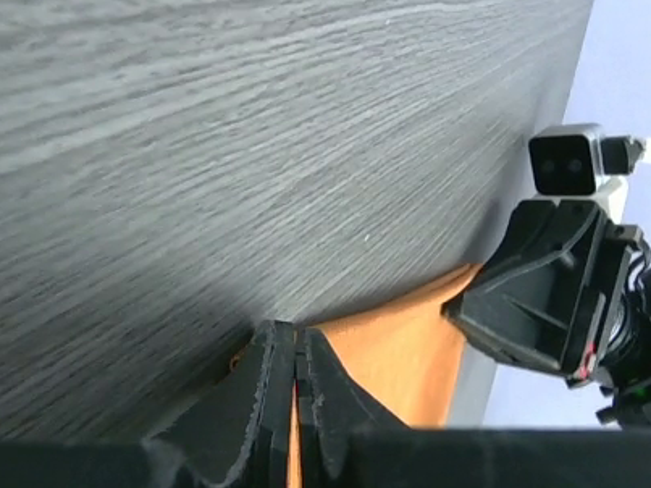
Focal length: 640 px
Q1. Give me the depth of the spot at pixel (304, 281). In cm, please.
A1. About 16.3 centimetres.

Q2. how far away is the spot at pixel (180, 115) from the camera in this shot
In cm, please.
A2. Roughly 10.1 centimetres.

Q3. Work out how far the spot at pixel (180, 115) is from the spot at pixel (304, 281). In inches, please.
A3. Around 2.8 inches.

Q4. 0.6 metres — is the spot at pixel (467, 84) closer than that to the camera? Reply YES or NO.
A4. YES

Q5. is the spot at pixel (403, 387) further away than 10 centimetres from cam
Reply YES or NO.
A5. YES

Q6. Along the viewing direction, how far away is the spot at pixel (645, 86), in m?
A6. Somewhere near 0.557 metres.

